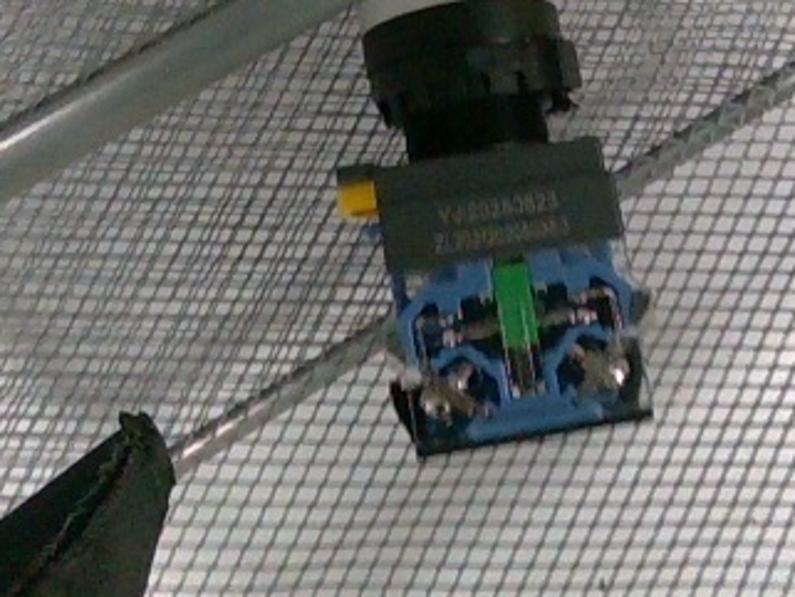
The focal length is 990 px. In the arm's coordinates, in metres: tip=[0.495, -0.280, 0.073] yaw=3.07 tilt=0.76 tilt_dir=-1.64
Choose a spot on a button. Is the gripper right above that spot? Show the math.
Button: at (501, 263)
Spot straight below the gripper: (523, 441)
Error right in the picture: about -0.003 m
Error up in the picture: about 0.024 m
Picture right, in the arm's axes = (cos(yaw), sin(yaw)) = (cos(3.07), sin(3.07)) = (-0.997, 0.072)
Picture up, in the arm's axes = (-sin(yaw), cos(yaw)) = (-0.072, -0.997)
Move = error right * picture right + error up * picture up = -0.003 * (-0.997, 0.072) + 0.024 * (-0.072, -0.997) = (0.001, -0.024) m
New position = tip + move = (0.495, -0.280) + (0.001, -0.024) = (0.496, -0.304) m
Distance to move = sqrt(0.001^2 + (-0.024)^2) = 0.024 m
Lined up (within 0.02 m)? 0.024 >= 0.02, so no
